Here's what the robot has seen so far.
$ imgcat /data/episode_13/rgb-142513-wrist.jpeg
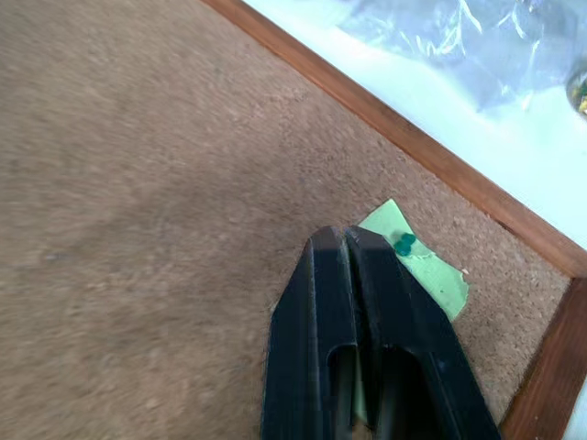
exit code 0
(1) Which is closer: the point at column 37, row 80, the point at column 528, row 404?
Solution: point at column 528, row 404
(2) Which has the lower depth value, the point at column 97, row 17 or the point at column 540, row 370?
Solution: point at column 540, row 370
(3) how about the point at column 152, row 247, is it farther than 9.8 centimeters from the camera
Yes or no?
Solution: Yes
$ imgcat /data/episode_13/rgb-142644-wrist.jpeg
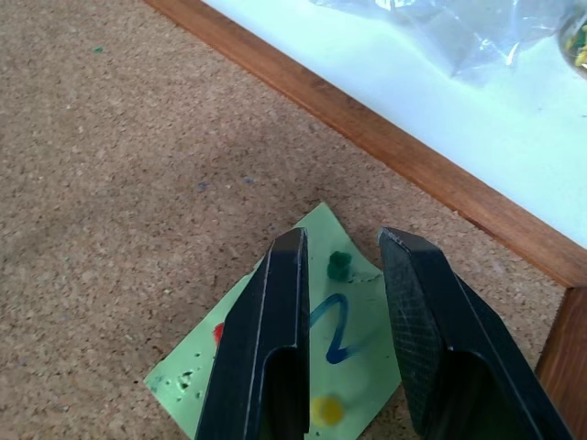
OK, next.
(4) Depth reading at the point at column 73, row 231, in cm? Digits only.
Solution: 11
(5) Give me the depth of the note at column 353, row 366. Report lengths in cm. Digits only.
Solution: 11
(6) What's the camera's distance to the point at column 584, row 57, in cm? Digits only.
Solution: 20
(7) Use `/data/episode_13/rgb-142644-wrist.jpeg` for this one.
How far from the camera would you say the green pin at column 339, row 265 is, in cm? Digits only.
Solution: 12
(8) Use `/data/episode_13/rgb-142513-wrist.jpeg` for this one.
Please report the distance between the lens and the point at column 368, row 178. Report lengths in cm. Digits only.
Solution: 18
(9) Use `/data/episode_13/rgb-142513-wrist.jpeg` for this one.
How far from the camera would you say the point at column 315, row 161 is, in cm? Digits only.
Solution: 18
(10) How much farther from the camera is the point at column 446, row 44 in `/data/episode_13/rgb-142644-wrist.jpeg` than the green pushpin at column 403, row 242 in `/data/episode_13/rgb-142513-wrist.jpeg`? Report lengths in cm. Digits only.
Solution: 3
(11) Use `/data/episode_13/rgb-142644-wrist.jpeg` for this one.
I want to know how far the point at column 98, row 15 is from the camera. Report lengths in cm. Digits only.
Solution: 16
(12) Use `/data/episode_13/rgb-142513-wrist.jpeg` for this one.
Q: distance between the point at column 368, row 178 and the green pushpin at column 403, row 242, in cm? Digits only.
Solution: 4
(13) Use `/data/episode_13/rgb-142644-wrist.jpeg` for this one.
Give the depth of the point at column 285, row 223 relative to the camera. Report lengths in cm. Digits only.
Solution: 13
